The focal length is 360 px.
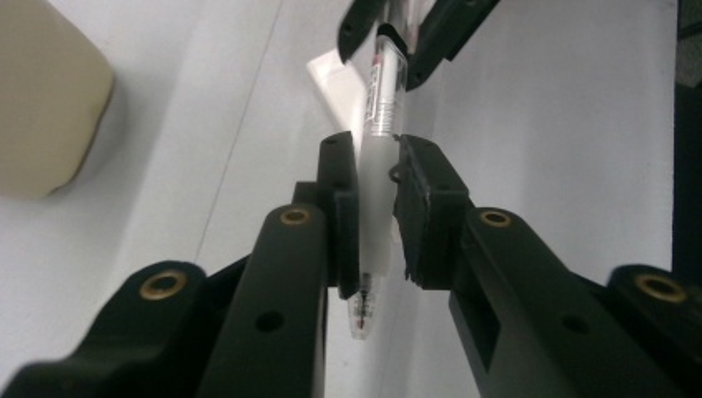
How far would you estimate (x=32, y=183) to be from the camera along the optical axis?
151 mm

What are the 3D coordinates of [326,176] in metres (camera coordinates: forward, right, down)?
(0.083, -0.006, -0.005)

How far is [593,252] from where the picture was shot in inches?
6.05

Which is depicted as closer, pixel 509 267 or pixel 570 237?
pixel 509 267

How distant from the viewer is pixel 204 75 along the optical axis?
0.605 ft

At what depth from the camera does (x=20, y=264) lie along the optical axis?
0.165 meters

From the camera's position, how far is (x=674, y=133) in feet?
0.541

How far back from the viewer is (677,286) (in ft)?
0.197

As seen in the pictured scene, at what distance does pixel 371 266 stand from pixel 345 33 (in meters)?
0.073

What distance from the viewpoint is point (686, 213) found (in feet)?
0.511

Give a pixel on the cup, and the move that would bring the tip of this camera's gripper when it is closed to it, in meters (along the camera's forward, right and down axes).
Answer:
(40, 100), offset (0.036, -0.130, -0.035)

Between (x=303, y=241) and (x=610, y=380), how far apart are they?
0.165 ft

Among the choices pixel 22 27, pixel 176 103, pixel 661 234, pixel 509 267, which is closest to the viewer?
pixel 509 267

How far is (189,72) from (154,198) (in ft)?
0.222

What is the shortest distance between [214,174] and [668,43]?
231mm

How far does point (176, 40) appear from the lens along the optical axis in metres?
0.190

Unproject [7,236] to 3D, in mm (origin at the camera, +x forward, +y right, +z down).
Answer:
(169, -163, 18)

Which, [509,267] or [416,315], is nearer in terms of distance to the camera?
[509,267]
